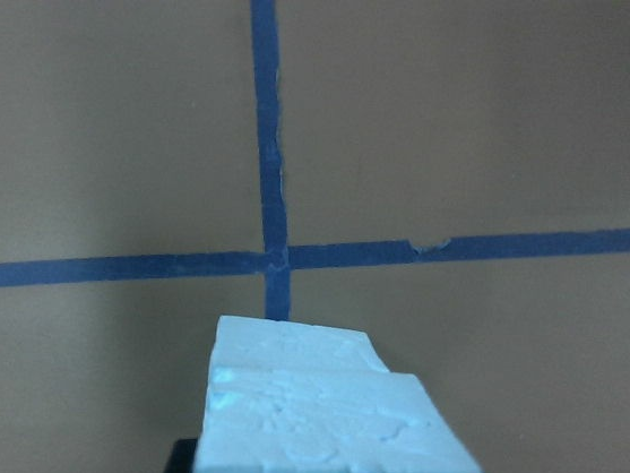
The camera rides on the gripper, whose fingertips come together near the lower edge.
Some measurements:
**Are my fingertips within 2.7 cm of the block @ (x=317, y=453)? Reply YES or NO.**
NO

